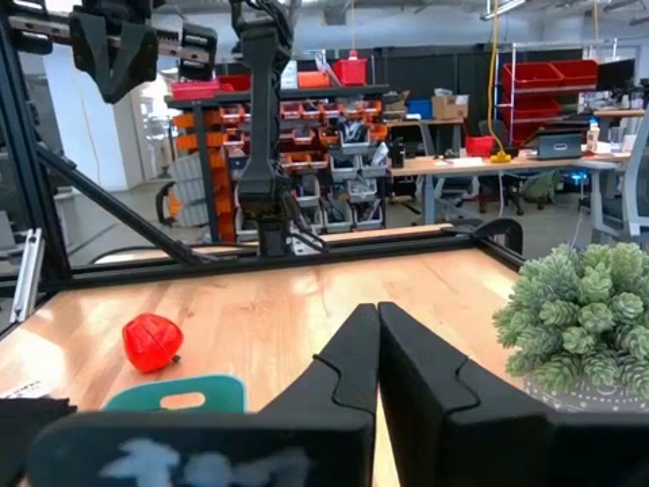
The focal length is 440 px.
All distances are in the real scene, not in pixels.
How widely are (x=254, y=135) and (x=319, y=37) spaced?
4.153 meters

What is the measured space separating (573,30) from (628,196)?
10.959 ft

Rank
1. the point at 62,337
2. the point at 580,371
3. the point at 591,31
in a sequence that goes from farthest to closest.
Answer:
the point at 591,31 > the point at 62,337 > the point at 580,371

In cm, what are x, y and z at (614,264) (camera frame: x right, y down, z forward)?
(19.8, 1.4, 29.3)

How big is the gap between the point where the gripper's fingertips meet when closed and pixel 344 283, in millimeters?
551

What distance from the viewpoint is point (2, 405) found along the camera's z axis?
387 millimetres

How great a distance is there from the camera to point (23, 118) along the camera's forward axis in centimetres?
62.7

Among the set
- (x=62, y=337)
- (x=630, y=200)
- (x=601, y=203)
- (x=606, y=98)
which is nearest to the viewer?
(x=62, y=337)

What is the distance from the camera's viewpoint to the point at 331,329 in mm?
519

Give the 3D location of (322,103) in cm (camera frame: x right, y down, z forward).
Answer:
(-0.9, -70.1, 219.4)

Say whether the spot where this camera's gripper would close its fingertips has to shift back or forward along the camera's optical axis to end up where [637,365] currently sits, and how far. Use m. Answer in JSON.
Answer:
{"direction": "forward", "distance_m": 0.151}

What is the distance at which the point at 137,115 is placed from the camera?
187.45 inches

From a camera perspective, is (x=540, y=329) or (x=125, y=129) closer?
(x=540, y=329)

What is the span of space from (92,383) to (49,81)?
4.991m

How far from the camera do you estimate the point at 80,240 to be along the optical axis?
3.319 meters

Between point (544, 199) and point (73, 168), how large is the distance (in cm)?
396.4

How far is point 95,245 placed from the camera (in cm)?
321.5

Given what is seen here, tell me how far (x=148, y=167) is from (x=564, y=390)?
5.231m

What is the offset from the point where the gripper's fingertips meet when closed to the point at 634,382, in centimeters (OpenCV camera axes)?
(17.3, 6.4, 14.7)

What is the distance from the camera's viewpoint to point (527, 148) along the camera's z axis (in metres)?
2.639

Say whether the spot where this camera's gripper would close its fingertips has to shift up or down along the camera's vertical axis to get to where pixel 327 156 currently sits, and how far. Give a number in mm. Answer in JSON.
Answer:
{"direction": "up", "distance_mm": 463}

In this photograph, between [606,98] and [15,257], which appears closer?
[15,257]

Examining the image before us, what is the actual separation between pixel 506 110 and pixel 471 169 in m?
1.791

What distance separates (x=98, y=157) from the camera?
457.0 cm

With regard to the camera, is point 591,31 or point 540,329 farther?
point 591,31

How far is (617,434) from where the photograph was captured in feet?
0.110

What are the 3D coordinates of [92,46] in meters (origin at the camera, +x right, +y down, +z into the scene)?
(-0.200, -0.170, 0.378)
